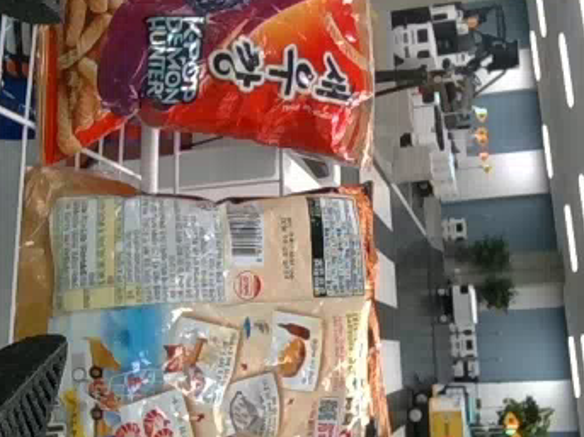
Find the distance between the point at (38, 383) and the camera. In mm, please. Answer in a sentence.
From the lens, the point at (38, 383) is about 136 millimetres away.
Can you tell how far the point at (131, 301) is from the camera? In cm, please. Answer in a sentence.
The z-distance from the camera to the point at (131, 301) is 31.7 centimetres.
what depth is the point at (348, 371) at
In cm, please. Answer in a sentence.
The point at (348, 371) appears at a camera distance of 34.7 centimetres.
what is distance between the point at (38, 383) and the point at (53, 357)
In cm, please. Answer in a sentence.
distance from the point at (38, 383) to the point at (53, 357) is roughly 0.8 centimetres
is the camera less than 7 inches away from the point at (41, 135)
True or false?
false
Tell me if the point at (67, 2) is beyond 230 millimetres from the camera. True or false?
true
